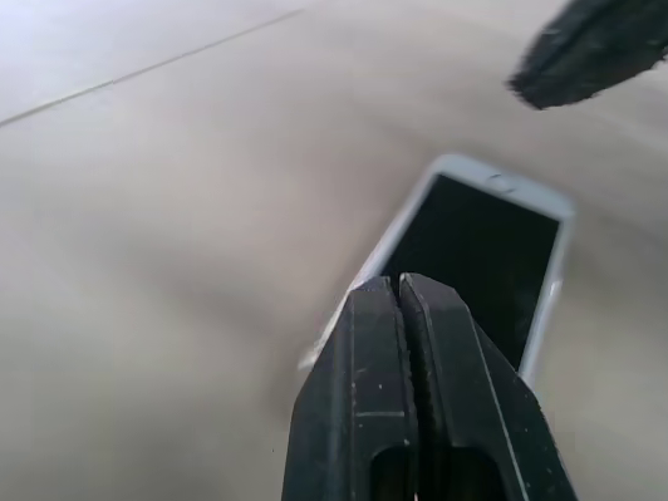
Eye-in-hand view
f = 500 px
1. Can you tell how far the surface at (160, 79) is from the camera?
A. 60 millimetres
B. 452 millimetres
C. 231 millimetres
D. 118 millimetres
C.
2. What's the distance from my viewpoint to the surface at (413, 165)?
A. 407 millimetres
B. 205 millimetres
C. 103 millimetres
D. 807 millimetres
B.
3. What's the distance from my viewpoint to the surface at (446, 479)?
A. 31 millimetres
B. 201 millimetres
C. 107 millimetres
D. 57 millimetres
D.
